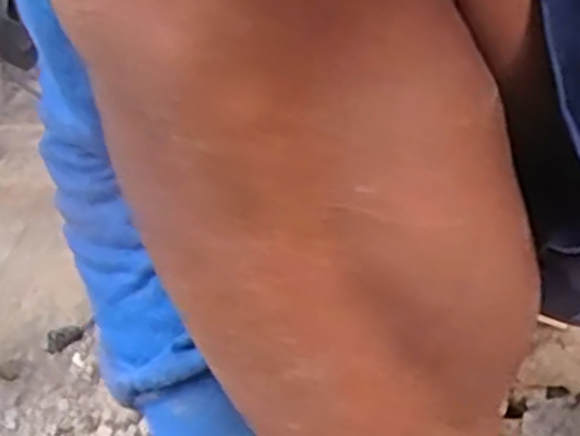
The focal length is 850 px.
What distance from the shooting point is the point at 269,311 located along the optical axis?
232mm

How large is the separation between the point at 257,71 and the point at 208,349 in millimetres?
104

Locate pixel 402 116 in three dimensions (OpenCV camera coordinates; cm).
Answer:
(2.7, -2.5, 20.7)

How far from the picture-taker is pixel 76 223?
37.6 cm

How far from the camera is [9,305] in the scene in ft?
2.890

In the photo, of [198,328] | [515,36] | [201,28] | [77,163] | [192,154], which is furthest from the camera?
[77,163]

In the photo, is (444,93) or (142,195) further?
(142,195)

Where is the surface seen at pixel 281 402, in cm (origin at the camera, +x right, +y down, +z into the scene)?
(-0.3, 5.4, 25.7)

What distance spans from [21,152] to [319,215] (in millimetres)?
987

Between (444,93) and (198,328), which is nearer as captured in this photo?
(444,93)

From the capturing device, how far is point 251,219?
212 mm

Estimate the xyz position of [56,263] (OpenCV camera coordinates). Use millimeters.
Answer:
(-254, 49, 921)

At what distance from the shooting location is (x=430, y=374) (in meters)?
0.260

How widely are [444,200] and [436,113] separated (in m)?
0.024

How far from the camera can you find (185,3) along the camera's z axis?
174mm

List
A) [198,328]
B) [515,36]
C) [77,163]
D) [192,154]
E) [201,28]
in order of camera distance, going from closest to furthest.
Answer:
1. [201,28]
2. [192,154]
3. [515,36]
4. [198,328]
5. [77,163]

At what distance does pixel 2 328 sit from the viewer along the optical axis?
84.6 centimetres

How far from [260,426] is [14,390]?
55.8cm

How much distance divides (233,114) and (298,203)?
3.1cm

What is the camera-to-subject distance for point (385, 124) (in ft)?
0.677

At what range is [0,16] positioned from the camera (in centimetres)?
127.6

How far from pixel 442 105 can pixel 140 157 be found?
76 millimetres

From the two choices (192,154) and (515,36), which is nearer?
(192,154)
